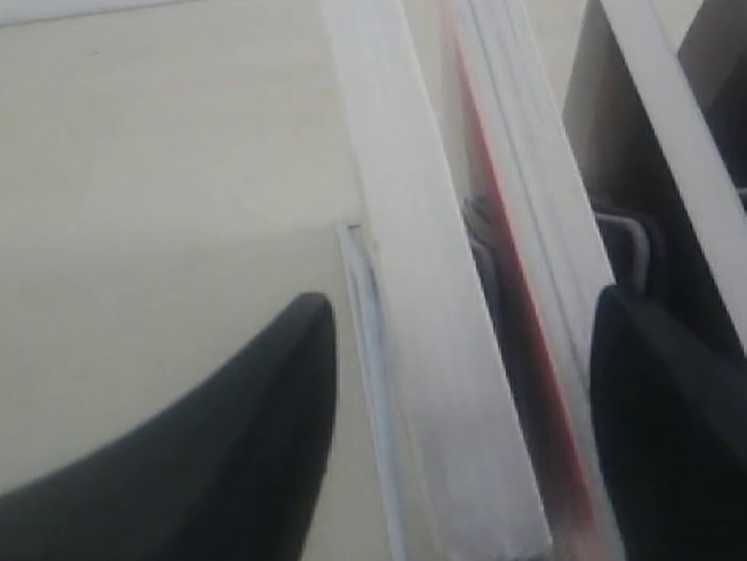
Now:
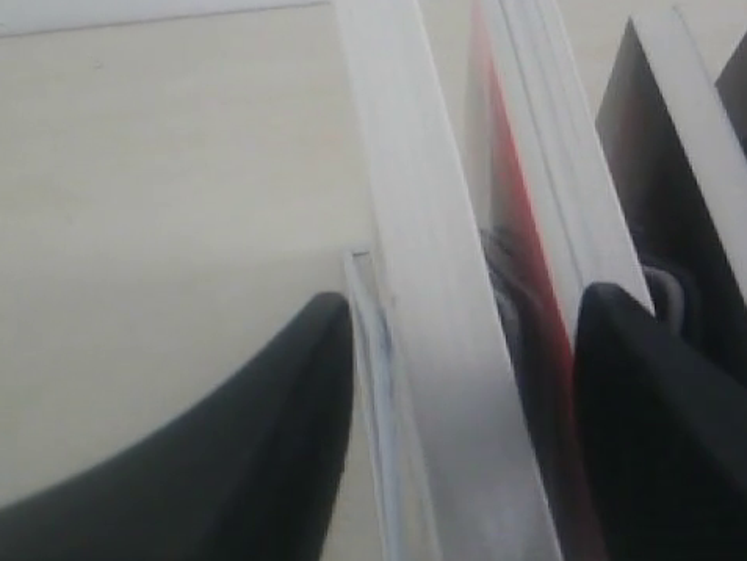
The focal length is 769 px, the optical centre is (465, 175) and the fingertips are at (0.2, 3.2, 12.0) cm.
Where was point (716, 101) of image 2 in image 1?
[678, 69]
